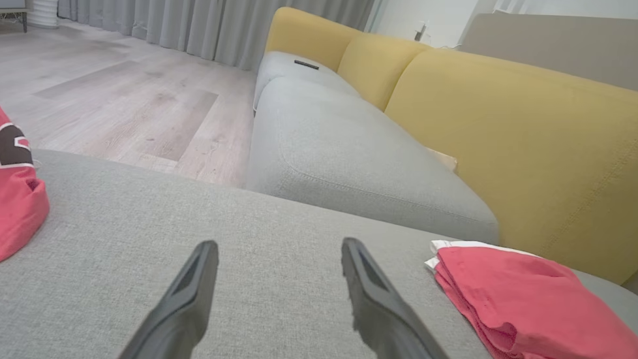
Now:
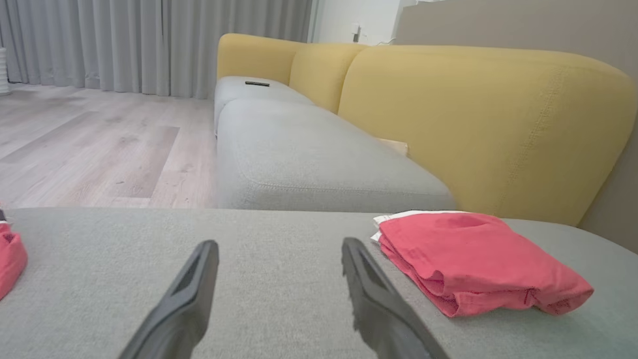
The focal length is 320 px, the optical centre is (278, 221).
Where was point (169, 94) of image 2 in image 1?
[213, 58]
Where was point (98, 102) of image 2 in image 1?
[142, 53]
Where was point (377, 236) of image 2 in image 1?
[433, 263]
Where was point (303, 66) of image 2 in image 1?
[356, 56]
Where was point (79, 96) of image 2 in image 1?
[124, 43]
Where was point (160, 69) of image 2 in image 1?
[209, 31]
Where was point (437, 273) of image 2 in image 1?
[507, 325]
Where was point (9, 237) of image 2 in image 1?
[33, 185]
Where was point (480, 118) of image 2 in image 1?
[548, 149]
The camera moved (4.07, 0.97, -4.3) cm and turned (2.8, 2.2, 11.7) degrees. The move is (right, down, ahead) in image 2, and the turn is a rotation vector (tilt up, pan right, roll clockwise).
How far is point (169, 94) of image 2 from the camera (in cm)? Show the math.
In image 1: (213, 58)
Lens distortion: small
Without the rotation = (213, 58) rotated by (-2.8, -2.2, -11.7) degrees = (172, 93)
Disparity in x = 172 - 169 = 3 px, too small to triangulate
Depth ~ 350.3 cm
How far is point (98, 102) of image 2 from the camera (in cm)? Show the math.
In image 1: (142, 53)
Lens distortion: small
Without the rotation = (142, 53) rotated by (-2.8, -2.2, -11.7) degrees = (101, 101)
Disparity in x = 101 - 98 = 3 px, too small to triangulate
Depth ~ 277.4 cm
